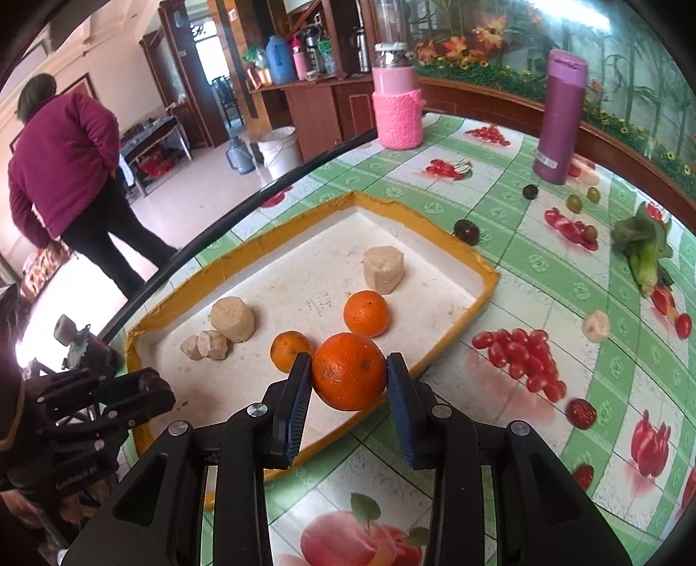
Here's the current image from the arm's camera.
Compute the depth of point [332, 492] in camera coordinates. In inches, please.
5.6

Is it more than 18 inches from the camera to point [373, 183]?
No.

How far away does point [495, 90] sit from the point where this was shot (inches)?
29.7

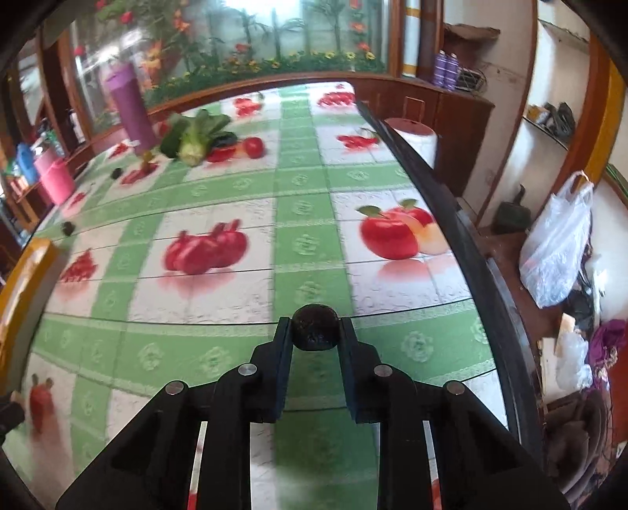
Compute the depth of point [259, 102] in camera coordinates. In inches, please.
16.9

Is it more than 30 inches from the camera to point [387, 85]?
Yes.

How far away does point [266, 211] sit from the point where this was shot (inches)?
9.2

